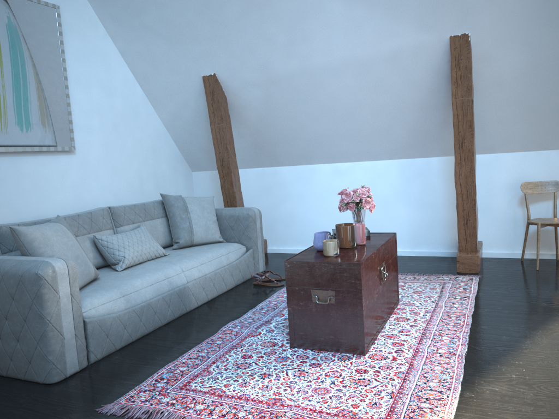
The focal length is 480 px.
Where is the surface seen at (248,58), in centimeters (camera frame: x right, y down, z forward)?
(-27, -134, 430)

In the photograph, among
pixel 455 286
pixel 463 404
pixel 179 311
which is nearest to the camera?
pixel 463 404

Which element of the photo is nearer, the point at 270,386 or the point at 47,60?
the point at 270,386

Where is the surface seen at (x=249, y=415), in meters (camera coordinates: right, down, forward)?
(-0.12, 0.85, 1.99)

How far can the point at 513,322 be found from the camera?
2.82 meters

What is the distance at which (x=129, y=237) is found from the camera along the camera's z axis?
3.54 metres

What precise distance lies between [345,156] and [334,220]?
67 centimetres

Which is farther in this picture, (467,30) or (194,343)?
(467,30)

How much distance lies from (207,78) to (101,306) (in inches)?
101

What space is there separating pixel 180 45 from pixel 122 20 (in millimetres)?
558

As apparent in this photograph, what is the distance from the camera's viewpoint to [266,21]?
398 centimetres

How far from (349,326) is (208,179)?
347 centimetres

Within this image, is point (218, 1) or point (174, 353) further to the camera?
point (218, 1)

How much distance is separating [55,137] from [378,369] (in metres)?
3.11

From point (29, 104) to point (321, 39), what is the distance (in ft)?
7.71

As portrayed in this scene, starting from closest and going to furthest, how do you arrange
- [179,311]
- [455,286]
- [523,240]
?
[179,311] < [455,286] < [523,240]

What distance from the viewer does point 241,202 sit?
492 centimetres

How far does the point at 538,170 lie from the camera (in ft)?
13.8

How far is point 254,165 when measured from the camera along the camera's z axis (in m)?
5.33

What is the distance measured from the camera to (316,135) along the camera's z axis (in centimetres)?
475

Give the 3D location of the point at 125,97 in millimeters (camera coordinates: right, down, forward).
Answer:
(-1498, -1088, 4720)

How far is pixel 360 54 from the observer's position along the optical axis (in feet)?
13.0

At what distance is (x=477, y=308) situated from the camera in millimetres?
3098
